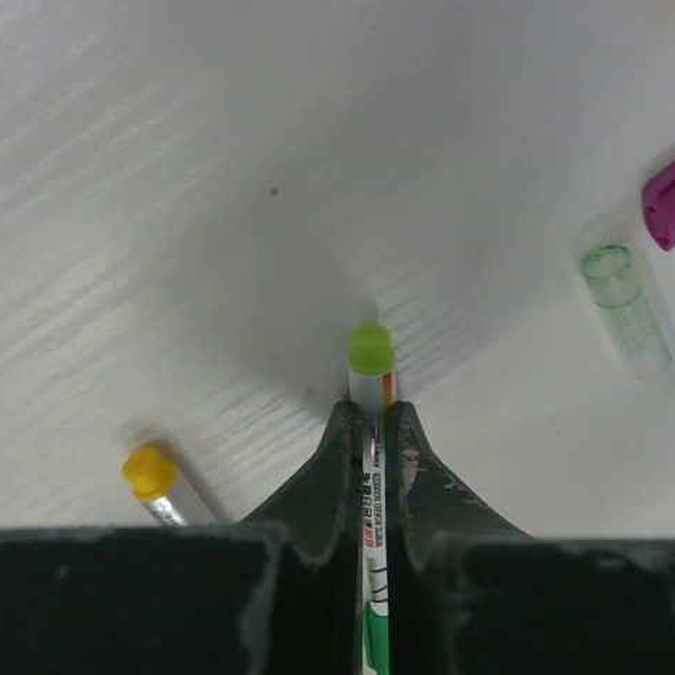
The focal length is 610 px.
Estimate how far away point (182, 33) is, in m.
0.10
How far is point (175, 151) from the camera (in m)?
0.11
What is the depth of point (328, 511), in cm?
8.2
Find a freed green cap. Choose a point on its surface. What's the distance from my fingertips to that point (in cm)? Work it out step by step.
Where the fingertips would meet: at (377, 415), depth ~ 14.9 cm
Freed green cap: at (373, 355), depth ~ 13.6 cm
Forward = object depth - fingertip depth = 13.6 - 14.9 = -1.3 cm
Right of the fingertips ~ -0.1 cm
Down from the fingertips ~ -1.5 cm
Distance = sqrt(forward**2 + right**2 + down**2) = sqrt((-1.3)**2 + (-0.1)**2 + (-1.5)**2) = 2.0 cm
